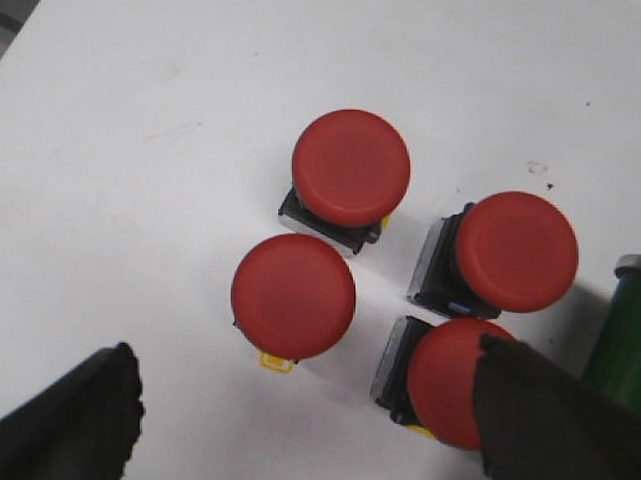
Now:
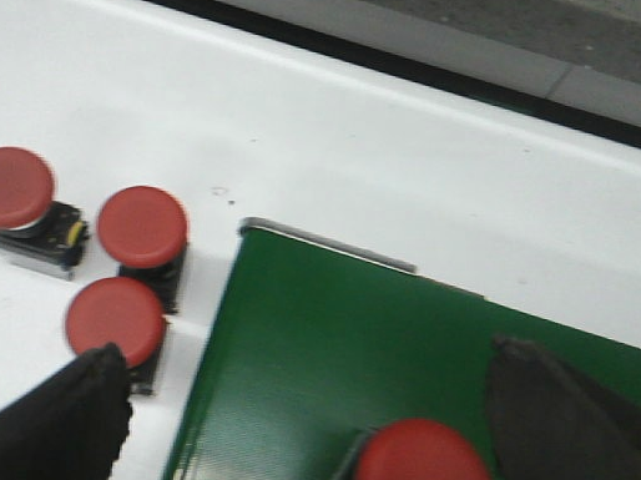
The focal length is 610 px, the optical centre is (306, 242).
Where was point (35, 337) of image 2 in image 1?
hidden
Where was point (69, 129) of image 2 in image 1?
[359, 54]
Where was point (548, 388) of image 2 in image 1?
on the gripper
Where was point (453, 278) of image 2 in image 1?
out of view
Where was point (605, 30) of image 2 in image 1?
out of view
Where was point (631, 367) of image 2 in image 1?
out of view
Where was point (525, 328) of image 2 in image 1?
out of view
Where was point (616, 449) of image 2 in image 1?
on the gripper
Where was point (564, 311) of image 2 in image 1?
out of view
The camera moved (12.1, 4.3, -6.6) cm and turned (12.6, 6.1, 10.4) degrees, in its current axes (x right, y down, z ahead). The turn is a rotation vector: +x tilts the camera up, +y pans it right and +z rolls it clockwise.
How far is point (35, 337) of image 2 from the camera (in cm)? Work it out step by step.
In image 1: hidden, so can't triangulate
Depth by eye: about 30.8 cm
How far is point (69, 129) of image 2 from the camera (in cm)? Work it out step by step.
In image 1: (359, 54)
Lens distortion: small
Without the rotation = (359, 54) rotated by (-12.6, -6.1, -10.4) degrees = (272, 193)
Parallax in x = 272 - 69 = 203 px
Pixels from centre = 272 - 306 = -34 px
Depth = (focal length * move right - pixels from centre * move ahead) / parallax = (610 * 12.1 - (-34) * (-6.6)) / 203 = (7381 - 224.4) / 203 = 7156.6 / 203 = 35.3 cm
